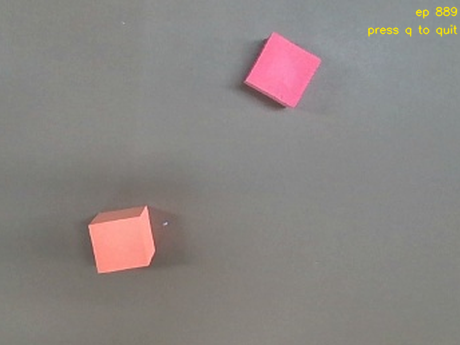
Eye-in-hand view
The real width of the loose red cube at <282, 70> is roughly 6.4 centimetres.
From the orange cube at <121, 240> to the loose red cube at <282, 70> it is 26.3 centimetres.
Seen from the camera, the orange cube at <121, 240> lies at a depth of 59.5 centimetres.
